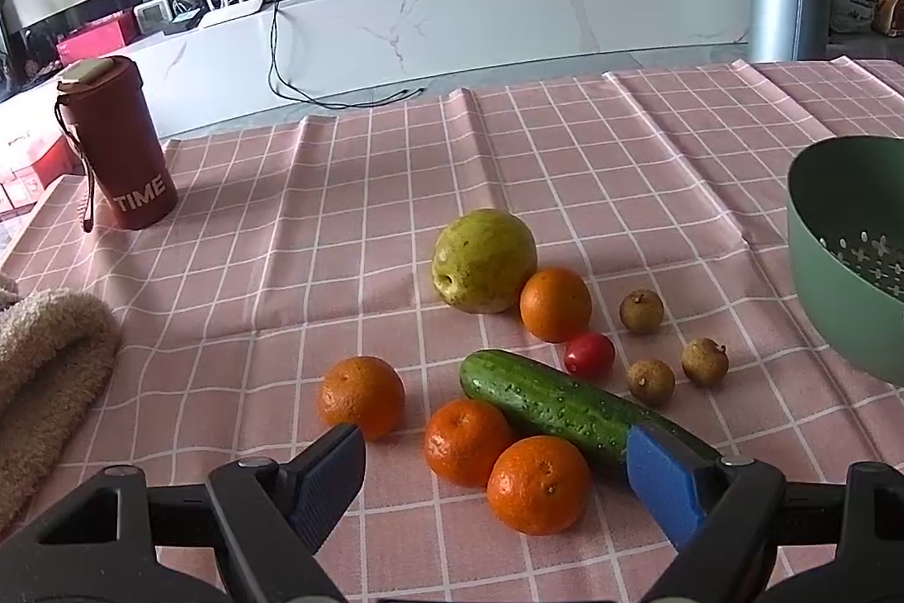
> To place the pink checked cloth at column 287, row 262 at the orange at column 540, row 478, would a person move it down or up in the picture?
down
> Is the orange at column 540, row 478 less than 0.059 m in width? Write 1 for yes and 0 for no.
1
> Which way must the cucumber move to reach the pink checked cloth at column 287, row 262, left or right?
left
